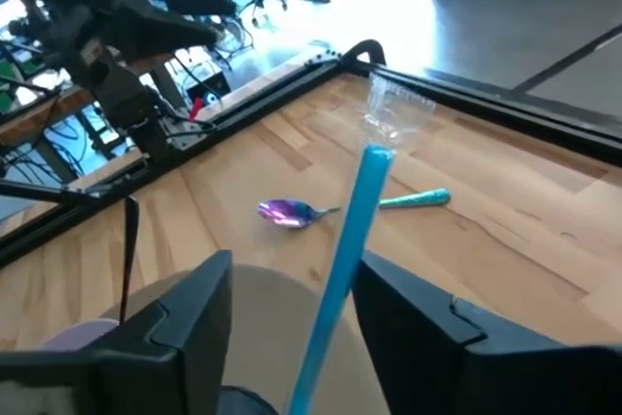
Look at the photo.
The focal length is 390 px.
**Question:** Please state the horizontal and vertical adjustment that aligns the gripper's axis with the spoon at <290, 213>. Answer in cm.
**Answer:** Right by 2 centimetres and down by 11 centimetres

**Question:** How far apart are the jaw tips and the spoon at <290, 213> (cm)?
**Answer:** Roughly 33 centimetres

